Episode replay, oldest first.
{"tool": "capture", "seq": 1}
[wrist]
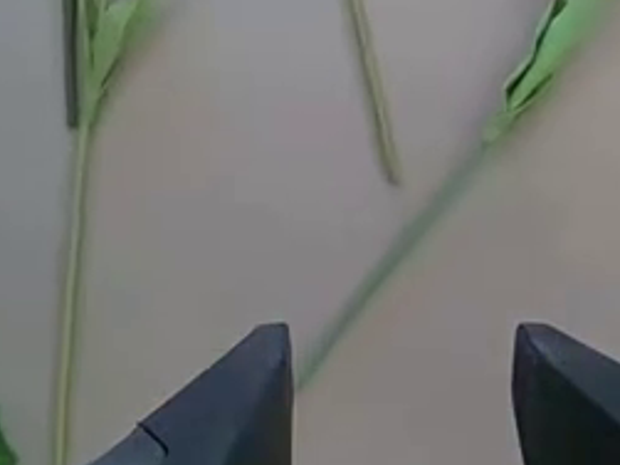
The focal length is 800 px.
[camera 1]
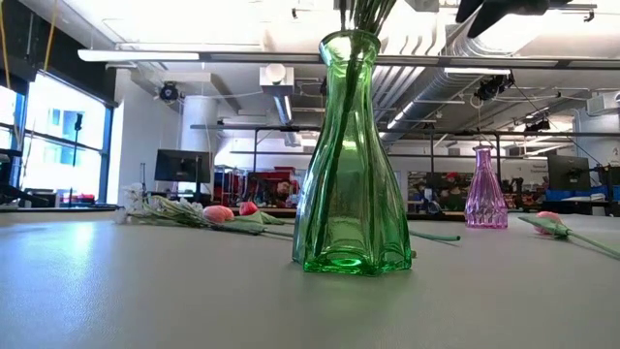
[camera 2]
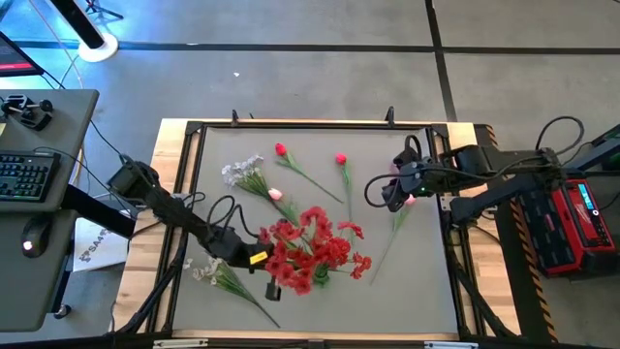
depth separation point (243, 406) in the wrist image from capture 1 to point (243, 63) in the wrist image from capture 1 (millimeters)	343
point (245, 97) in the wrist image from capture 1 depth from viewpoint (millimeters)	418
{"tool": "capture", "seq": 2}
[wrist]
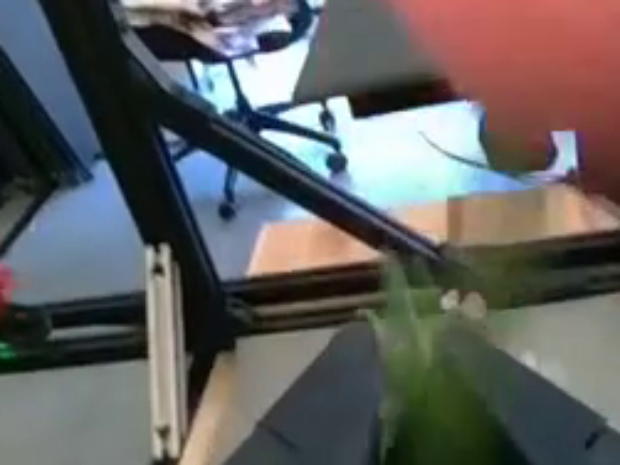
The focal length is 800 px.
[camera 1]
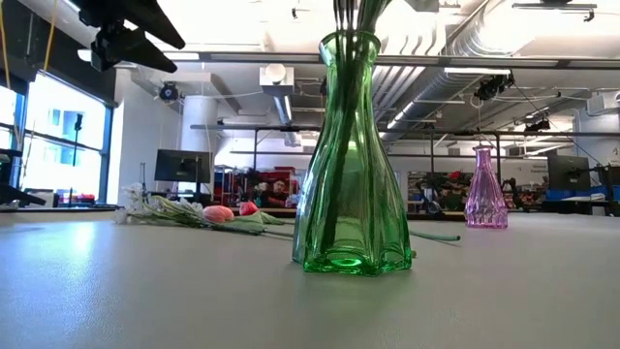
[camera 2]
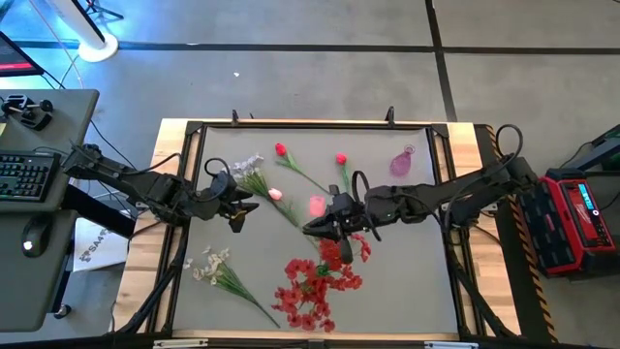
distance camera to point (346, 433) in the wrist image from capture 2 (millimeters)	72
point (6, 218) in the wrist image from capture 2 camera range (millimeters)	3092
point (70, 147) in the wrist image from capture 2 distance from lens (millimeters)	3073
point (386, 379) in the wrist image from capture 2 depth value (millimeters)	87
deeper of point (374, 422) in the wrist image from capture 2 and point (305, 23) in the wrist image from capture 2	point (305, 23) in the wrist image from capture 2
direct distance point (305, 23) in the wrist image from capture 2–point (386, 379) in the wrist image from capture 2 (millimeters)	2470
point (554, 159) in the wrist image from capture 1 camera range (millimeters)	371
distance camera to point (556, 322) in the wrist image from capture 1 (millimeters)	357
